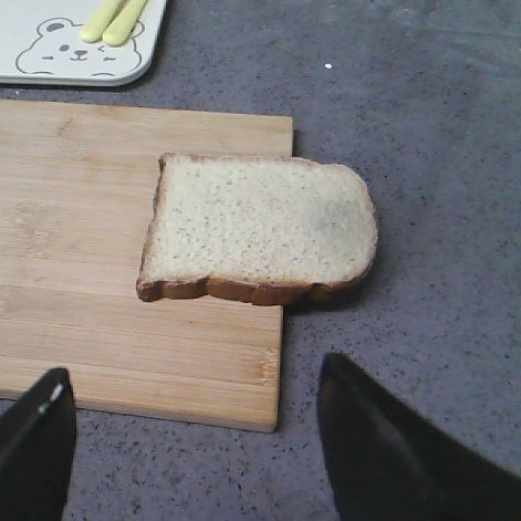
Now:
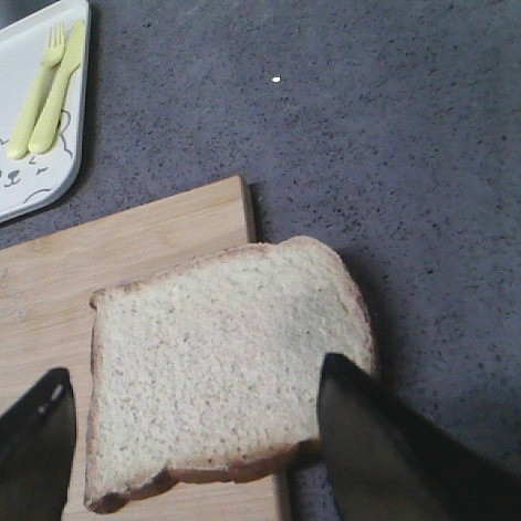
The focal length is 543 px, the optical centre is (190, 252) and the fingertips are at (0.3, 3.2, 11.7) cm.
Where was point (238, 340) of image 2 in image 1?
[280, 215]
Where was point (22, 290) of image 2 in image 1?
[85, 138]
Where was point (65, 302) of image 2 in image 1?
[126, 158]
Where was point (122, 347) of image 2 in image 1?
[183, 195]
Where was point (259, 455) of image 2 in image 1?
[283, 284]
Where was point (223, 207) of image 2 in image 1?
[275, 134]
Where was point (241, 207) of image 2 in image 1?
[290, 138]
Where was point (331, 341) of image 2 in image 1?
[349, 232]
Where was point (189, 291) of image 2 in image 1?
[246, 175]
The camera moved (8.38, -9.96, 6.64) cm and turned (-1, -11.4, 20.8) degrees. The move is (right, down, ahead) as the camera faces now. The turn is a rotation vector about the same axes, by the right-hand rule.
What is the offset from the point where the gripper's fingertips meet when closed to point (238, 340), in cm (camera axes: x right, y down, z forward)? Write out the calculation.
Match in image 1: (280, 215)
Lens distortion: small
Without the rotation = (280, 215) rotated by (1, 11.4, -20.8) degrees = (372, 152)
Disparity in y = 152 - 340 = -188 px
Pixels from centre = 152 - 252 = -100 px
Depth = (focal length * move down - pixels from centre * move ahead) / disparity = (543 * (-9.96) - (-100) * 6.64) / (-188) = (-5408.28 - (-664)) / (-188) = -4744.28 / (-188) = 25.2 cm
Right of the camera = (x - centre x) * depth / focal length = (238 - 190) * 25.2 / 543 = 2.2 cm
Down from the camera = (y - centre y) * depth / focal length = (340 - 252) * 25.2 / 543 = 4.1 cm
From the fingertips = (right, down, depth) - fingertips = (2.2, 4.1, 25.2) - (0.3, 3.2, 11.7) = (1.9, 0.9, 13.5) cm
Between the fingers? no
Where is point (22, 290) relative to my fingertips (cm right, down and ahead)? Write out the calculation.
Match in image 1: (85, 138)
Lens distortion: small
Without the rotation = (85, 138) rotated by (1, 11.4, -20.8) degrees = (157, 156)
Disparity in x = 157 - 22 = 135 px
Pixels from centre = 157 - 190 = -33 px
Depth = (focal length * move right - pixels from centre * move ahead) / disparity = (543 * 8.38 - (-33) * 6.64) / 135 = (4550.34 - (-219.12)) / 135 = 4769.46 / 135 = 35.3 cm
Right of the camera = (x - centre x) * depth / focal length = (22 - 190) * 35.3 / 543 = -10.9 cm
Down from the camera = (y - centre y) * depth / focal length = (290 - 252) * 35.3 / 543 = 2.5 cm
From the fingertips = (right, down, depth) - fingertips = (-10.9, 2.5, 35.3) - (0.3, 3.2, 11.7) = (-11.2, -0.7, 23.6) cm
Between the fingers? no
